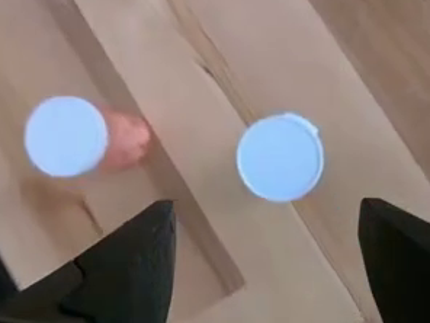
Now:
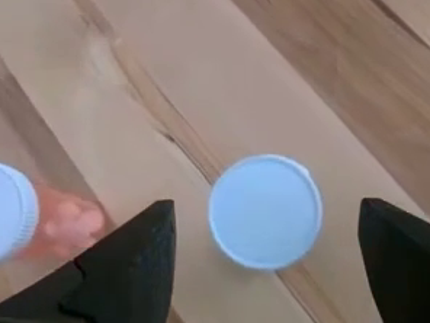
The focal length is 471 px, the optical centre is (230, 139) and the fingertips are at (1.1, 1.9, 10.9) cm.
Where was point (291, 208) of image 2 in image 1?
[299, 160]
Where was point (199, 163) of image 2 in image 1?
[230, 95]
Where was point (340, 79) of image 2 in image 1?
[360, 33]
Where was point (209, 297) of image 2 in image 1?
[234, 211]
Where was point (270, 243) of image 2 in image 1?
[281, 184]
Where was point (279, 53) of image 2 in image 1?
[309, 2]
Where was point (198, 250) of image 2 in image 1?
[226, 175]
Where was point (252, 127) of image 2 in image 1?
[278, 69]
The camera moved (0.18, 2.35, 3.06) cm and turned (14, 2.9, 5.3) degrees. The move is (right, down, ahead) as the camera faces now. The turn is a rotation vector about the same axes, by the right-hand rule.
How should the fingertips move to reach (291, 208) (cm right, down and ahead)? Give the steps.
Same point in image 1: (299, 160)
Lens distortion: small
Corrected for the turn = (299, 160) rotated by (-14, -2.9, -5.3) degrees = (284, 273)
Shift in y = 273 − 208 = 65 px
Pixels from centre = 273 − 139 = 134 px
Depth = (focal length × move down − pixels from centre × move ahead) ÷ shift = (471 × 2.35 − 134 × 3.06) ÷ 65 = (1106.85 − 410.04) ÷ 65 = 696.81 ÷ 65 = 10.7 cm
Right of the camera = (x − centre x) × depth ÷ focal length = (291 − 230) × 10.7 ÷ 471 = 1.4 cm
Down from the camera = (y − centre y) × depth ÷ focal length = (208 − 139) × 10.7 ÷ 471 = 1.6 cm
Offset = (right, down, depth) − fingertips = (1.4, 1.6, 10.7) − (1.1, 1.9, 10.9) = (0.3, -0.3, -0.2) cm
Between the fingers? yes
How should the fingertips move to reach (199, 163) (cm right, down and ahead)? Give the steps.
Same point in image 1: (230, 95)
Lens distortion: small
Corrected for the turn = (230, 95) rotated by (-14, -2.9, -5.3) degrees = (207, 212)
Shift in y = 212 − 163 = 49 px
Pixels from centre = 212 − 139 = 73 px
Depth = (focal length × move down − pixels from centre × move ahead) ÷ shift = (471 × 2.35 − 73 × 3.06) ÷ 49 = (1106.85 − 223.38) ÷ 49 = 883.47 ÷ 49 = 18.0 cm
Right of the camera = (x − centre x) × depth ÷ focal length = (199 − 230) × 18.0 ÷ 471 = -1.2 cm
Down from the camera = (y − centre y) × depth ÷ focal length = (163 − 139) × 18.0 ÷ 471 = 0.9 cm
Offset = (right, down, depth) − fingertips = (-1.2, 0.9, 18.0) − (1.1, 1.9, 10.9) = (-2.3, -1.0, 7.1) cm
Between the fingers? no
